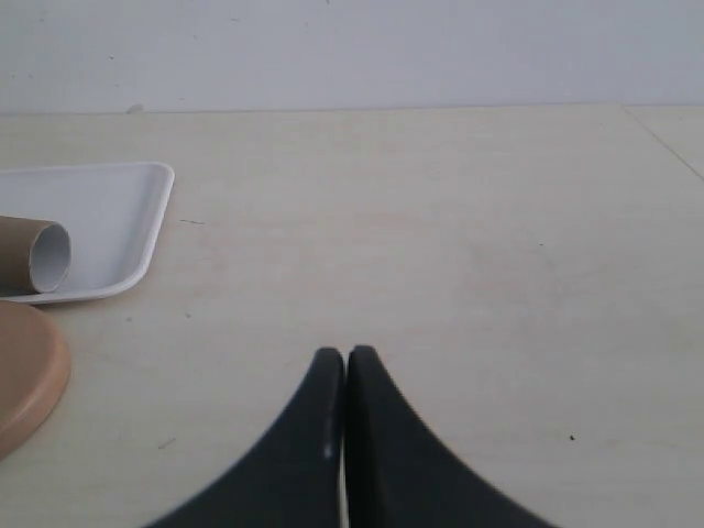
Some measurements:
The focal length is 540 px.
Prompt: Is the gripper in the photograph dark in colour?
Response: Yes, it is dark.

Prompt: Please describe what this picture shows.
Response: The picture shows a mostly bare, pale work surface with a dark gripper at the bottom, a white tray and a brown cardboard-like tube at the left, and a round, brownish-pink object below them.

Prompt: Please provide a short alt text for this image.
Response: A dark gripper over a pale tabletop, with a few objects along the left edge.

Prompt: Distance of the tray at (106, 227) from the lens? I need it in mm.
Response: roughly 473 mm

